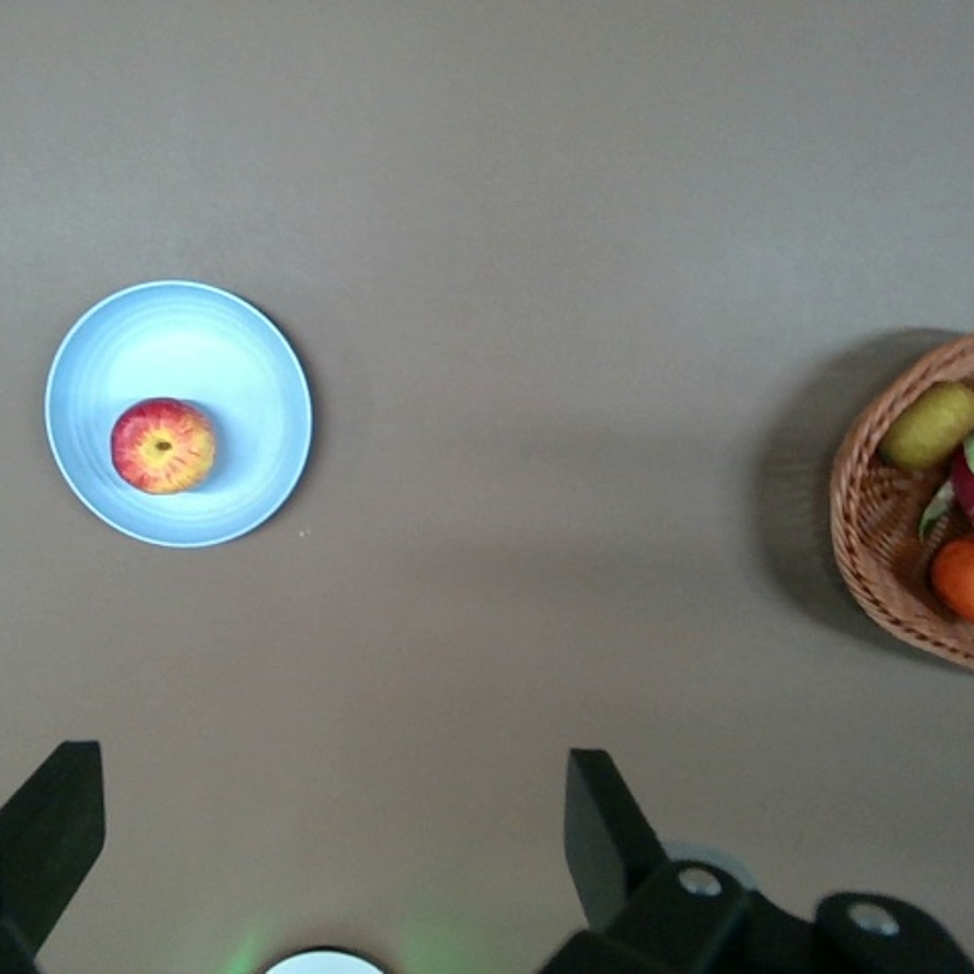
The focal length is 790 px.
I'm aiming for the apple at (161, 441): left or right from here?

left

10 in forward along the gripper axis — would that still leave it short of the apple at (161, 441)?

yes

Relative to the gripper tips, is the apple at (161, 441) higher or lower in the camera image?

higher

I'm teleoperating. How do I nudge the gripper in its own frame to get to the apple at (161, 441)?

5.8 in to the left, 2.6 in up, 15.5 in forward

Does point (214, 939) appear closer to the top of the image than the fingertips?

no

